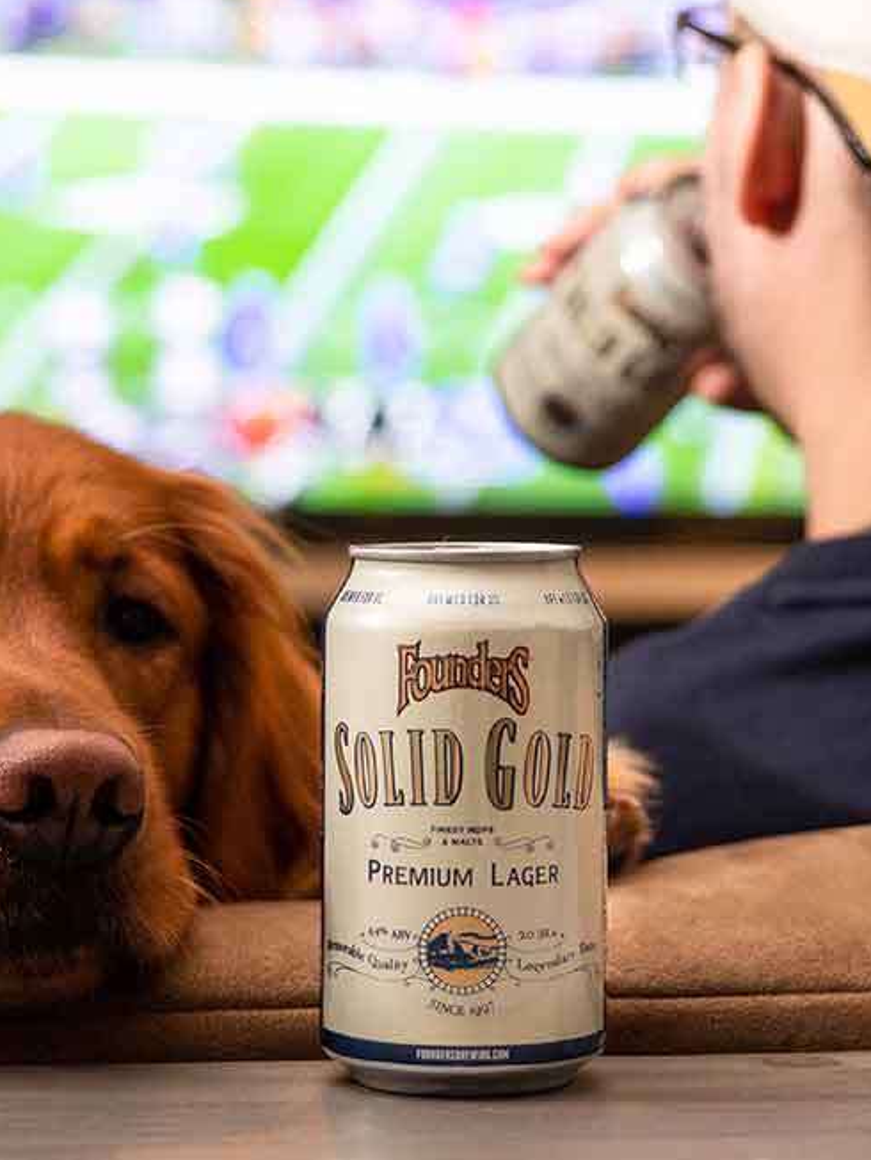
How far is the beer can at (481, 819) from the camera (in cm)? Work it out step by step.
Edge pixels: (464, 544), (464, 1093)
True span ≈ 20.0 cm
Apparent span = 1093 − 544 = 549 px
Focal length ≈ 2310 px
Distance = focal length × true span / apparent span = 2310 × 20.0 / 549 = 84.2 cm
